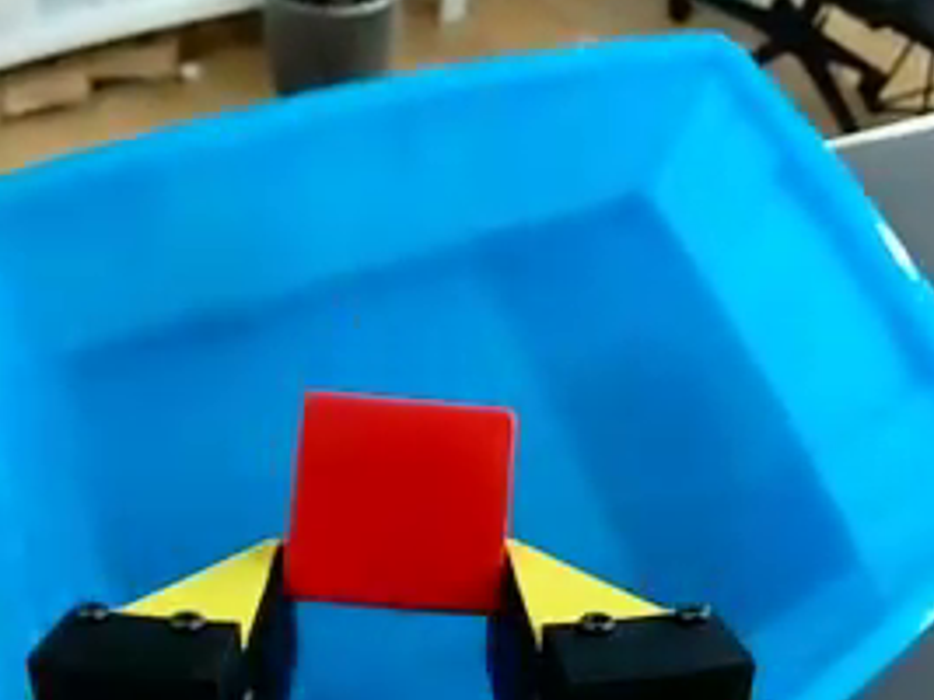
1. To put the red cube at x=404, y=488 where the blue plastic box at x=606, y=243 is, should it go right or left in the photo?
right
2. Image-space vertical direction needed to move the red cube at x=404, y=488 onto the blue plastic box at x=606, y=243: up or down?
up
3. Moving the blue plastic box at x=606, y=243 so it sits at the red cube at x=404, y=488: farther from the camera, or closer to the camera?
closer
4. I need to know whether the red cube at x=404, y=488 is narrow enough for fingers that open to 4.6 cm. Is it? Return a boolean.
true
